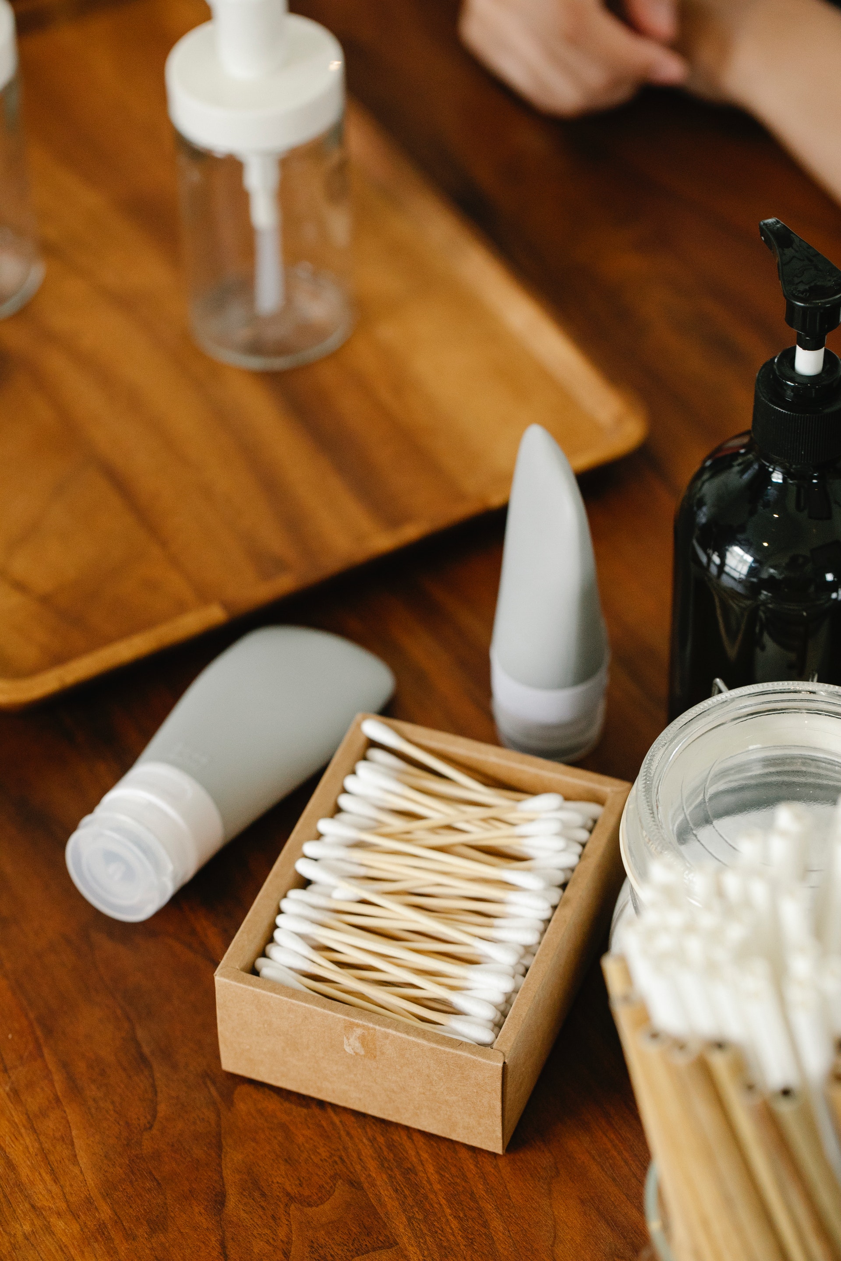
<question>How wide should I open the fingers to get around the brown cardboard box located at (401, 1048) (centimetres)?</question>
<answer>8.6</answer>
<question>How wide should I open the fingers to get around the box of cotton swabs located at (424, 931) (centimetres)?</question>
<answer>8.0</answer>
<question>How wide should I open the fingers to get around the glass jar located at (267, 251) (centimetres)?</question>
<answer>7.3</answer>
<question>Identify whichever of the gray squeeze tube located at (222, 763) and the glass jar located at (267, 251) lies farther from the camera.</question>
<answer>glass jar</answer>
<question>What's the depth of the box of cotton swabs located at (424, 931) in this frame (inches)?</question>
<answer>20.1</answer>
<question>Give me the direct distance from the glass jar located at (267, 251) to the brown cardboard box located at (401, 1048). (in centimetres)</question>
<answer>32.5</answer>
